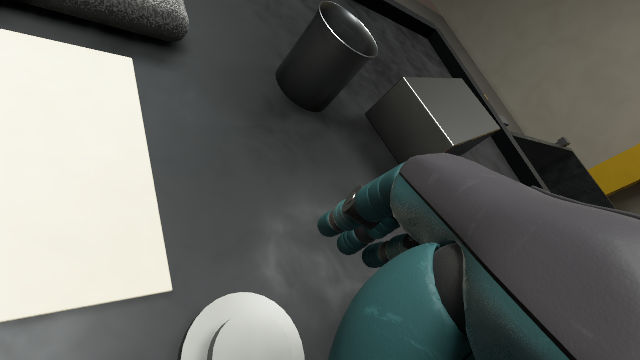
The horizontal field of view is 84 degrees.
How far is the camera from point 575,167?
3.085m

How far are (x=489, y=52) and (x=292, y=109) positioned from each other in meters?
5.576

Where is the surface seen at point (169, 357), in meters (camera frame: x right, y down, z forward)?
(-0.102, 0.121, 0.244)

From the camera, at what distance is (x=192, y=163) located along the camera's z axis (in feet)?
1.114

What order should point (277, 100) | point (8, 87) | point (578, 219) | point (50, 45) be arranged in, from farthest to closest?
point (277, 100), point (50, 45), point (8, 87), point (578, 219)

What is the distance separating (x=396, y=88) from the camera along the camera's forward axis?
1.792 feet

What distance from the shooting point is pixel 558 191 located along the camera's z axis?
317.5cm

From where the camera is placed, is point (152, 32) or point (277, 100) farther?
point (277, 100)

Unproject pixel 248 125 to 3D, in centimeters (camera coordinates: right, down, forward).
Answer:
(-8.2, -6.3, 41.3)

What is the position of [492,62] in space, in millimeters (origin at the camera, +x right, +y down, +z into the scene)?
(2468, -1681, 5129)

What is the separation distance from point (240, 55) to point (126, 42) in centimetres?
14.4

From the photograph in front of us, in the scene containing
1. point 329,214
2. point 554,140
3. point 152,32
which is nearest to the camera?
point 329,214

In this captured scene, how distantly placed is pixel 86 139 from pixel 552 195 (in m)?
0.318

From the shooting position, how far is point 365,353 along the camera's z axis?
0.081 metres

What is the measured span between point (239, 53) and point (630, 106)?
5053mm

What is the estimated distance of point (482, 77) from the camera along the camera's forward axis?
5107 mm

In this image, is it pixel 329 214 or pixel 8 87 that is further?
pixel 8 87

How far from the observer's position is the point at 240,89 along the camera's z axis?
1.441ft

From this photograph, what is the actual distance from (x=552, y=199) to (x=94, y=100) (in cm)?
34.6

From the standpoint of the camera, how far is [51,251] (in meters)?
0.234

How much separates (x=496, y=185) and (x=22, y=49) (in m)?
0.373

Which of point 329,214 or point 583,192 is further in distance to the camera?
point 583,192

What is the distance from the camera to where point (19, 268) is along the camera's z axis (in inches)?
8.64
